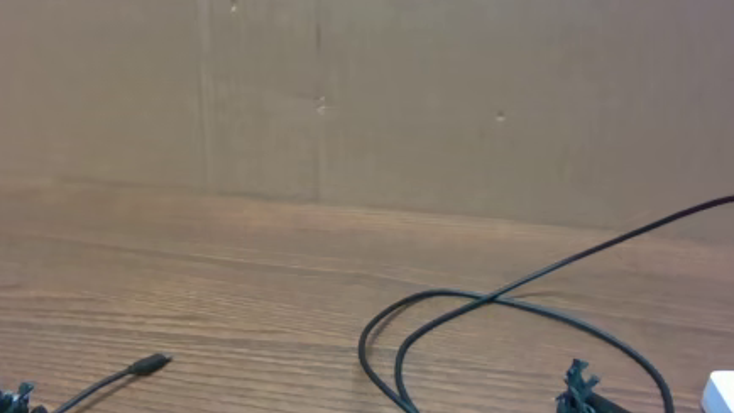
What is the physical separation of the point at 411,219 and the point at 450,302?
167 millimetres

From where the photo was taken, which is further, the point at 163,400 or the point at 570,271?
the point at 570,271

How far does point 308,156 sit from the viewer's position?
64.9 centimetres

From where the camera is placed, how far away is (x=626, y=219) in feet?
2.012

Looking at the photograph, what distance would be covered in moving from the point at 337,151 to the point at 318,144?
23mm

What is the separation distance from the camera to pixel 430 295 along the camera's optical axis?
481mm

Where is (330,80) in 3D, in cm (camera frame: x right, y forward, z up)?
(-4.2, 61.3, 14.0)

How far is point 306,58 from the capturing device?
60.9cm

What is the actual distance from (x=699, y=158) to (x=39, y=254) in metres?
0.664

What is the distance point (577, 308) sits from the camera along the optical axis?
475 mm

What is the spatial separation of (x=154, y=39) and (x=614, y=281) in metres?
0.553

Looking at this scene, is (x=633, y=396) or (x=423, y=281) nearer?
(x=633, y=396)

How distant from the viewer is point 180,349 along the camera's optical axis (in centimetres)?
39.8

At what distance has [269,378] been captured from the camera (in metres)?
0.375

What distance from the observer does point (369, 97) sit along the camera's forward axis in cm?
61.3

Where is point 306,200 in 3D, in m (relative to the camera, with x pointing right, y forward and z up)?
(-0.074, 0.669, 0.007)

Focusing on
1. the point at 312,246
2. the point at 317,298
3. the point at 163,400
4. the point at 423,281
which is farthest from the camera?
the point at 312,246

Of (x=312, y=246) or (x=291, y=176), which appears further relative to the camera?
(x=291, y=176)

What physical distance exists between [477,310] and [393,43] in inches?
11.51

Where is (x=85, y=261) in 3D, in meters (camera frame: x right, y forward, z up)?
(-0.277, 0.509, -0.054)

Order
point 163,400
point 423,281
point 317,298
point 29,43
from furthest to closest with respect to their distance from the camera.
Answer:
point 29,43, point 423,281, point 317,298, point 163,400

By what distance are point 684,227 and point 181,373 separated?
0.518 meters

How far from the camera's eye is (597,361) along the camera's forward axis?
41.3cm
